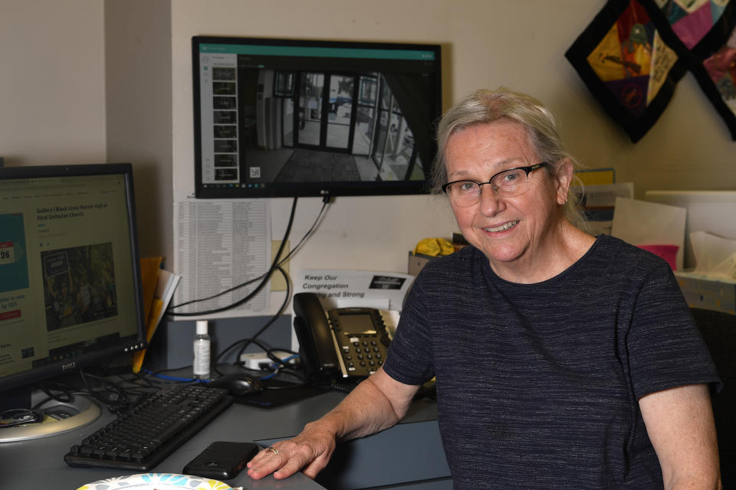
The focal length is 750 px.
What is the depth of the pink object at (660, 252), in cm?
231.1
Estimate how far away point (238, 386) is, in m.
1.692
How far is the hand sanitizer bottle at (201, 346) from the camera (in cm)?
185.1
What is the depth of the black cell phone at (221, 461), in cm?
125.6
